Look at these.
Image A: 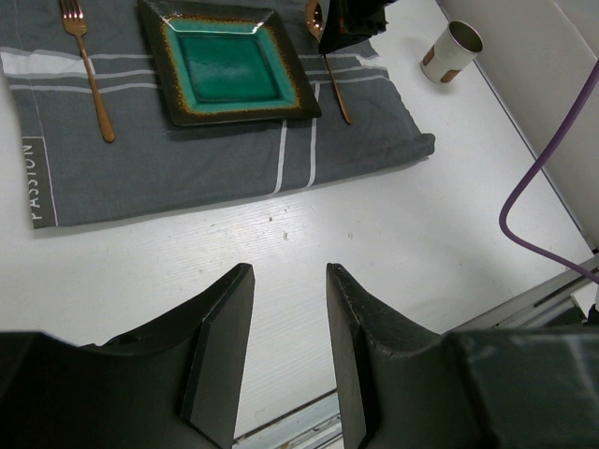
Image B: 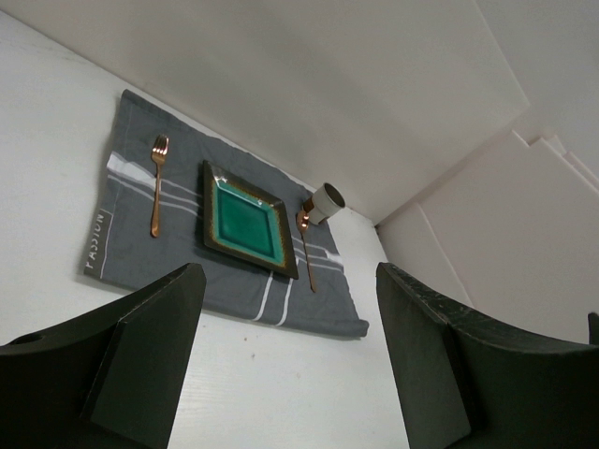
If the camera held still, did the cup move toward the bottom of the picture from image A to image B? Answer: yes
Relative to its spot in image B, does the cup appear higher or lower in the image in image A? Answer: higher
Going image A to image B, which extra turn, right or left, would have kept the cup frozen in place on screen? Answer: left
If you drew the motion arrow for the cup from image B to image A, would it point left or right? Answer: right
